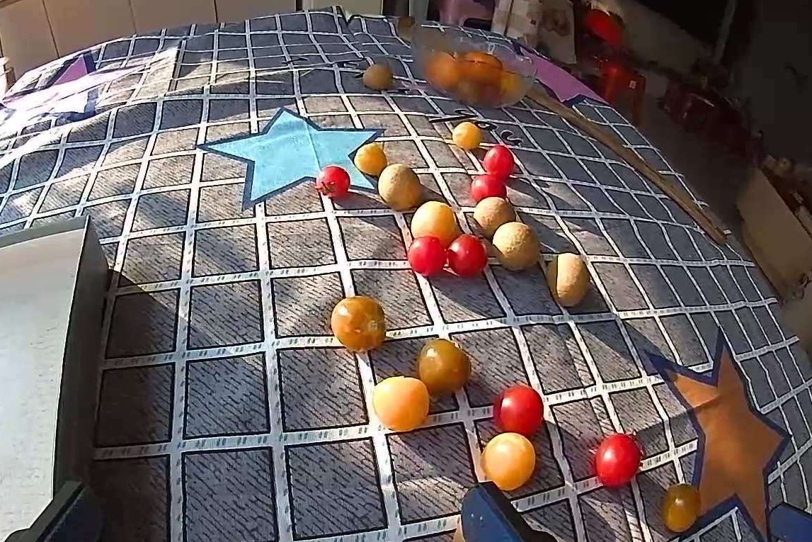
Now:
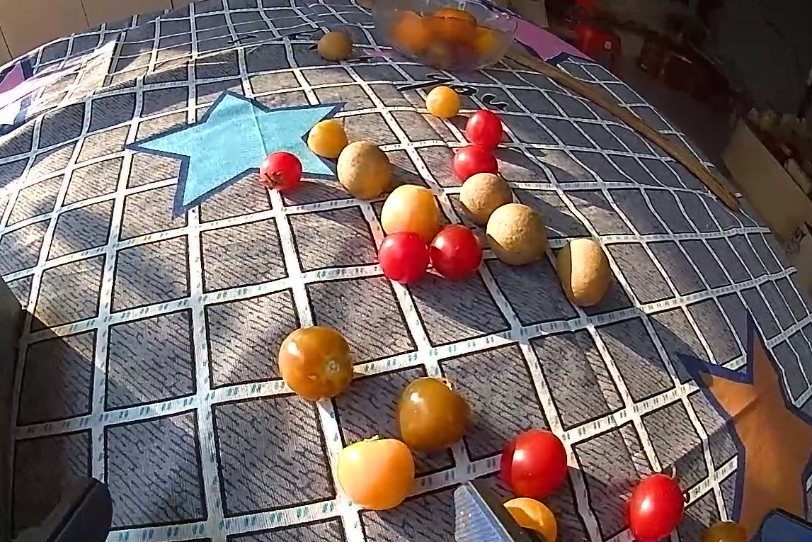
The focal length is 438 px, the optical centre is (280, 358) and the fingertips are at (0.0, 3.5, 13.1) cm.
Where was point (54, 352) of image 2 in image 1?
[140, 303]
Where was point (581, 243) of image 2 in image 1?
[566, 256]
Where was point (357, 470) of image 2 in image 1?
[387, 397]
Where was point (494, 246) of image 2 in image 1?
[498, 254]
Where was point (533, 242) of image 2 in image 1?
[528, 252]
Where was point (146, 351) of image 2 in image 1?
[223, 308]
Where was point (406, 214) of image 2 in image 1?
[431, 223]
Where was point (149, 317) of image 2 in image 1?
[225, 283]
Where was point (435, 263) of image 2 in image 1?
[451, 263]
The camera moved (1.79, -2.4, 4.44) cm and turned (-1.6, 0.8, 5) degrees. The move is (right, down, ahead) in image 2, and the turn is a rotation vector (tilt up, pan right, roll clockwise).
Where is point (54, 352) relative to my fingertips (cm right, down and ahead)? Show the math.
In image 1: (140, 303)
Lens distortion: too large to triangulate
Estimated depth ~ 16.0 cm
Right of the camera ~ -9.2 cm
Down from the camera ~ -0.3 cm
From the fingertips = (right, down, depth) - fingertips = (-9.2, -0.3, 16.0) - (0.0, 3.5, 13.1) = (-9.2, -3.8, 2.9) cm
Between the fingers? no
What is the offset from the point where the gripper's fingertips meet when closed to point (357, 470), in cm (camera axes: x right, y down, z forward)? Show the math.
In image 1: (387, 397)
Lens distortion: small
Corrected for the turn = (387, 397) rotated by (1.6, -0.8, -5) degrees = (383, 375)
Disparity in y = 375 - 470 = -95 px
Pixels from centre = 375 - 358 = 17 px
Depth = (focal length * move down - pixels from centre * move ahead) / disparity = (438 * (-2.4) - 17 * 4.44) / (-95) = (-1051.2 - 75.48) / (-95) = -1126.68 / (-95) = 11.9 cm
Right of the camera = (x - centre x) * depth / focal length = (357 - 280) * 11.9 / 438 = 2.1 cm
Down from the camera = (y - centre y) * depth / focal length = (470 - 358) * 11.9 / 438 = 3.0 cm
From the fingertips = (right, down, depth) - fingertips = (2.1, 3.0, 11.9) - (0.0, 3.5, 13.1) = (2.1, -0.5, -1.2) cm
Between the fingers? maybe
